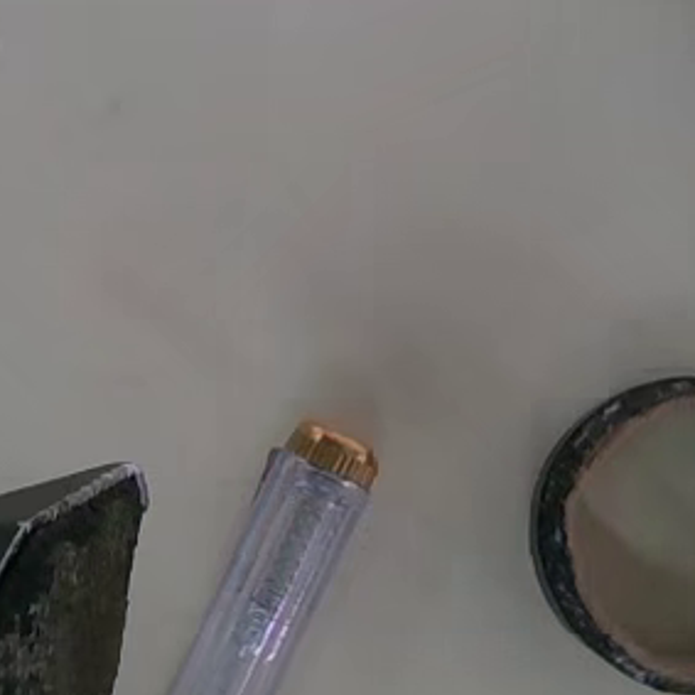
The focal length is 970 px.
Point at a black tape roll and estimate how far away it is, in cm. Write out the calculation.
Pixel: (561, 573)
Edge pixels: (663, 380), (685, 693)
Apparent size = sqrt((685 - 663)**2 + (693 - 380)**2) = 314 px
Real size ~ 4.1 cm
Depth = focal length * real size / apparent size = 970 * 4.1 / 314 = 12.7 cm
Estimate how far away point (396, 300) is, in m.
0.127
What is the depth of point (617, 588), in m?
0.127
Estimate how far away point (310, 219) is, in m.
0.127
